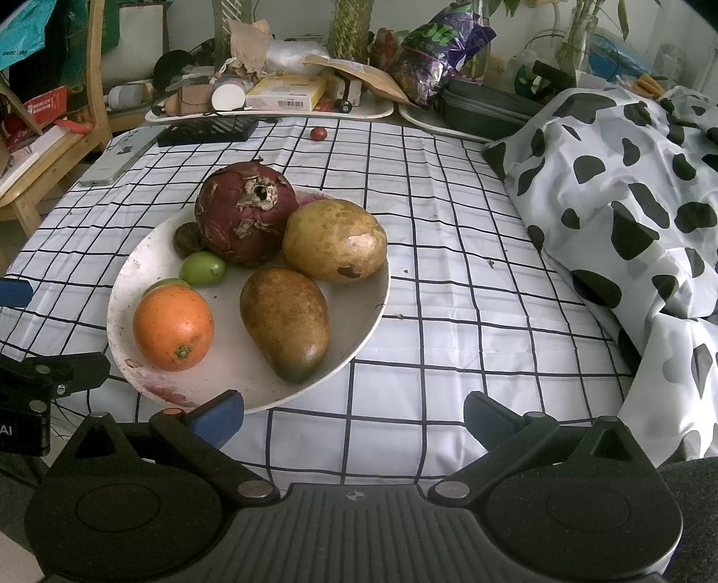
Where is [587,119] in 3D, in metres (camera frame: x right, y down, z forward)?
(0.312, -0.260, 0.316)

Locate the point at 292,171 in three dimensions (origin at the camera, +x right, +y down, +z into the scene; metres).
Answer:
(-0.072, -0.159, 0.353)

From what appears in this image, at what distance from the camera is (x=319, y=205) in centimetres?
19.2

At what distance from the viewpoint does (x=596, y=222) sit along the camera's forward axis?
0.271 meters

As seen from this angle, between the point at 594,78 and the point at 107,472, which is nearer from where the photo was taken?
the point at 107,472

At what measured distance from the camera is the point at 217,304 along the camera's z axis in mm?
230

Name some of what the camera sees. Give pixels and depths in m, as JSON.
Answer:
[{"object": "dark red pomegranate", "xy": [244, 215], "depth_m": 0.202}, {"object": "white plate", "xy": [134, 264], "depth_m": 0.222}, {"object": "small red fruit", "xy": [319, 133], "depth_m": 0.395}, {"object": "black case", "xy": [485, 107], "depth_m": 0.388}]

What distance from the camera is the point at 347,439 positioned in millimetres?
191

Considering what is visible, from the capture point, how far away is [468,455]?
19.0 cm

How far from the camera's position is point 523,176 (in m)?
0.345

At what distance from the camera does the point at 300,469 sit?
178 mm

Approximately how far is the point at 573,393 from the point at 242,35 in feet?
2.181

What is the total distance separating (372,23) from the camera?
0.735 m

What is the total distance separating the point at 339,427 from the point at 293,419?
0.028m

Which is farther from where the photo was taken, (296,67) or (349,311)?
(296,67)

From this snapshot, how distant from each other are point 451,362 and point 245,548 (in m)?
0.206

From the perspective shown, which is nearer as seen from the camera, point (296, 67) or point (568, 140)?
point (568, 140)

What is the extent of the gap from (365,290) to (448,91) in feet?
1.323
